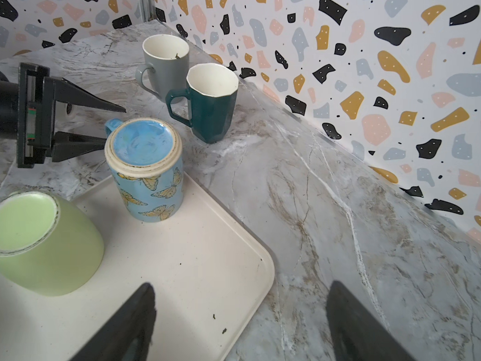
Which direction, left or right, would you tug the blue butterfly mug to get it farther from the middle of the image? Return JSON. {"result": "left"}
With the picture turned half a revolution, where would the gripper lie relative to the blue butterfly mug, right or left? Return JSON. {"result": "left"}
